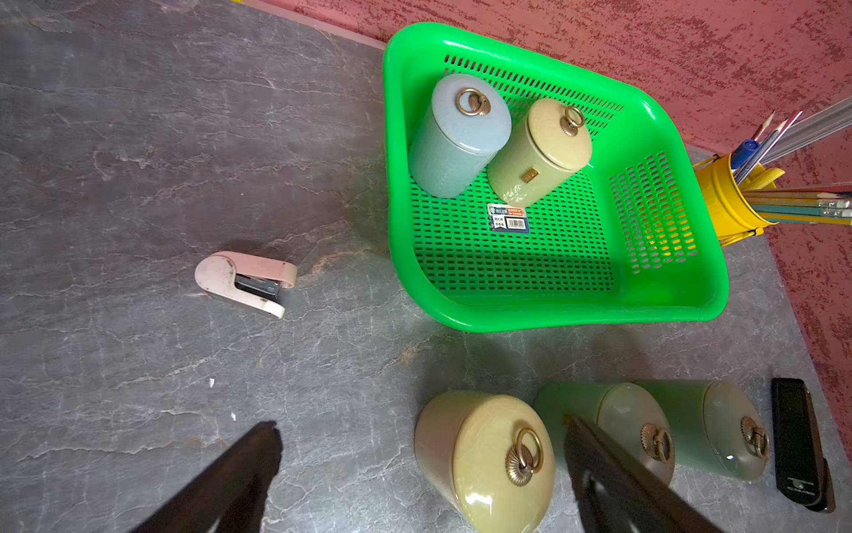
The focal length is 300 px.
If the photo were rotated a quarter turn counterclockwise, would the pink stapler end up nearer the bottom or top? Answer in JSON.
=> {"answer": "bottom"}
Pushed sideways the long way to the frame's border, which border does the pink stapler hit, right or left? Answer in JSON.
=> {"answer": "right"}
